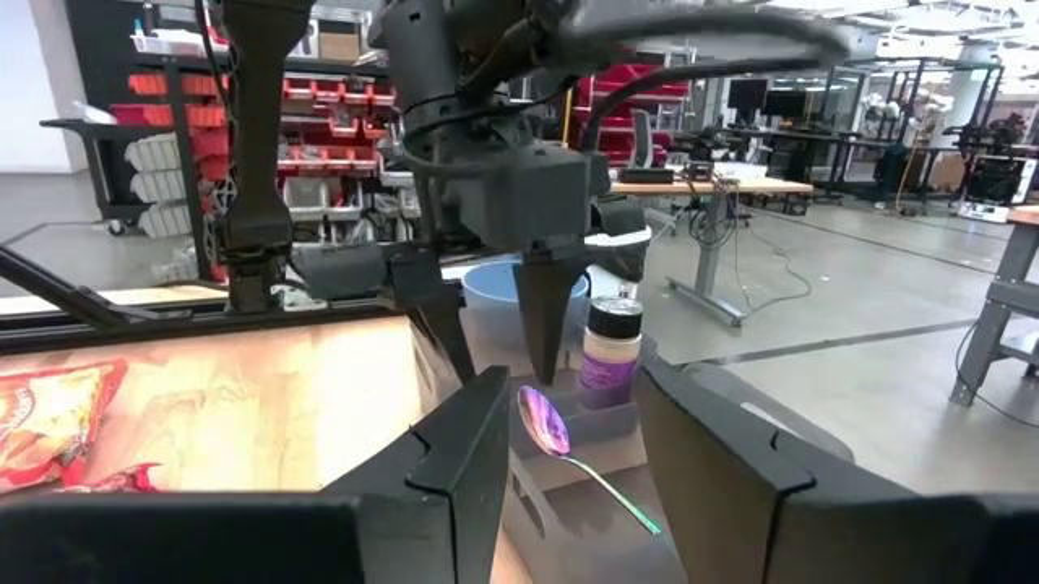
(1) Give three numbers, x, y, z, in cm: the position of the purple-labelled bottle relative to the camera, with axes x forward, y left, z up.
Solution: 42.0, -7.1, -3.0
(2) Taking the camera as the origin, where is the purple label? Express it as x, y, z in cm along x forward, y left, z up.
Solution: 43.1, -6.8, -6.7
